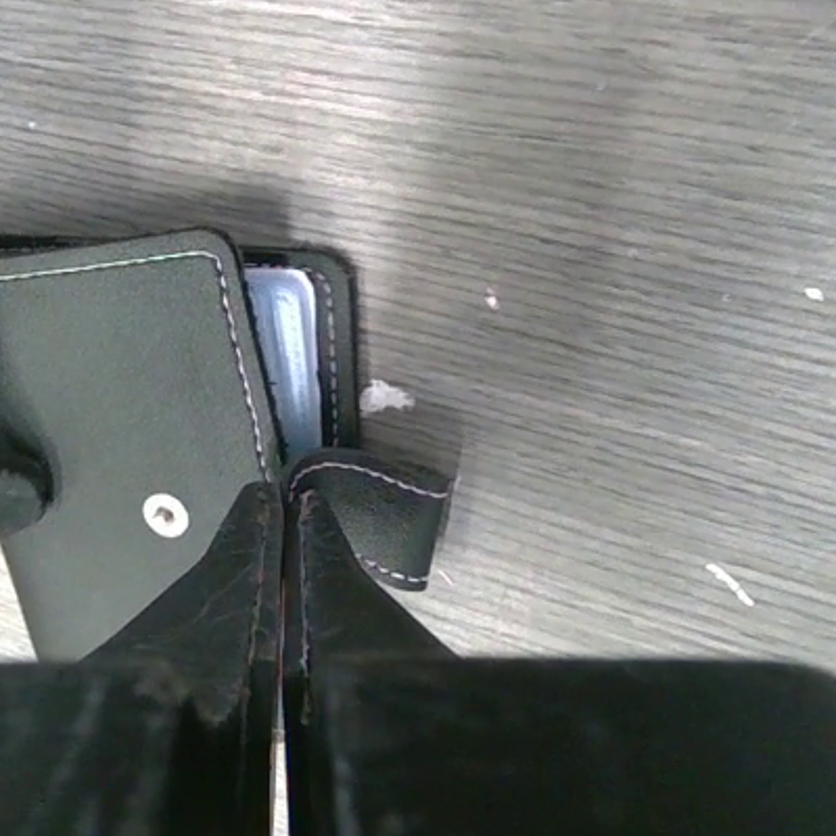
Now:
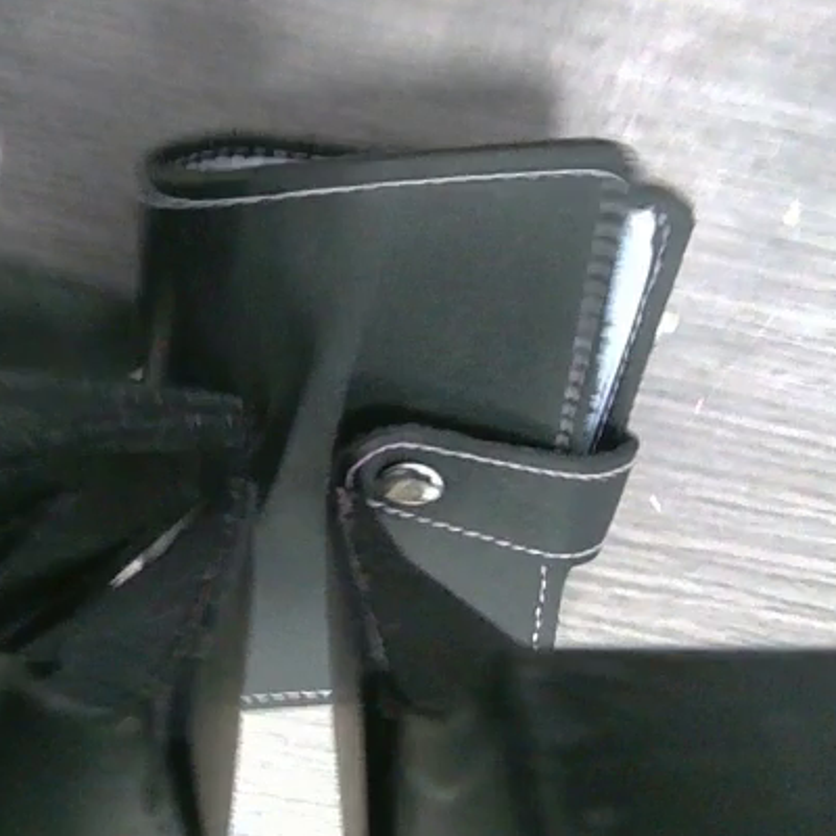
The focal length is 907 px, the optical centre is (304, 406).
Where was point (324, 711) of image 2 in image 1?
hidden
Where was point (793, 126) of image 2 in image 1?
[464, 216]
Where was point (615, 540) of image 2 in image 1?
[417, 609]
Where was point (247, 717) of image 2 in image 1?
hidden
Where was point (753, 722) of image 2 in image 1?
on the gripper
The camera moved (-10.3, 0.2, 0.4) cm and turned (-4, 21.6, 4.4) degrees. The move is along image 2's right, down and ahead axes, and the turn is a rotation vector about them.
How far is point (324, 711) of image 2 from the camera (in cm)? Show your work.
Same point in image 1: hidden, so can't triangulate
Estimated depth: about 20.1 cm
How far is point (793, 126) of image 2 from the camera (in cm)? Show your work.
Same point in image 1: (464, 216)
Lens distortion: small
With the camera's turn undone = (464, 216) rotated by (4, -21.6, -4.4) degrees = (100, 148)
Disparity in x = 100 - 793 = -693 px
Pixels from centre = 100 - 304 = -204 px
Depth = (focal length * move right - pixels from centre * move ahead) / disparity = (907 * (-10.3) - (-204) * 0.4) / (-693) = (-9342.1 - (-81.6)) / (-693) = -9260.5 / (-693) = 13.4 cm
